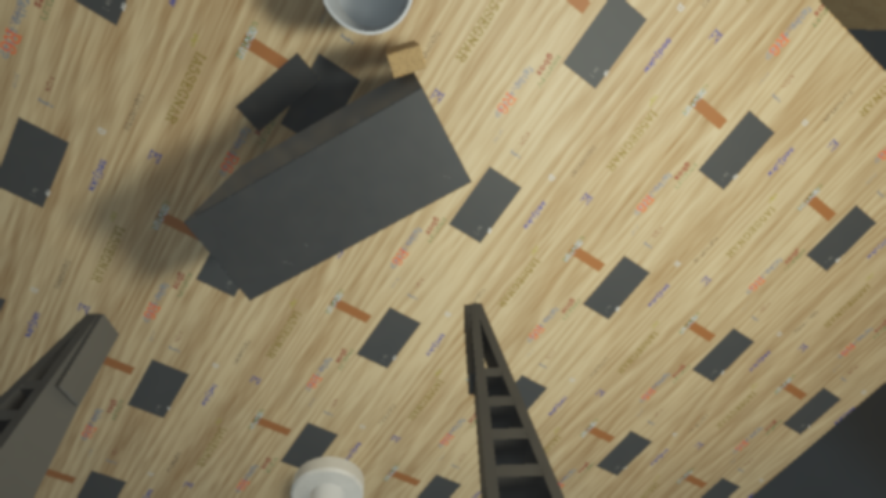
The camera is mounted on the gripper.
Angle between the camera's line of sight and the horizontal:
65°
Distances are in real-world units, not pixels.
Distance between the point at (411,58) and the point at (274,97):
6in
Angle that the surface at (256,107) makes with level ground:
0°
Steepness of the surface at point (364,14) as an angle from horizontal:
1°
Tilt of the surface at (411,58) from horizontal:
0°
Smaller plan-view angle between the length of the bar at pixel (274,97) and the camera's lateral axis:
37°
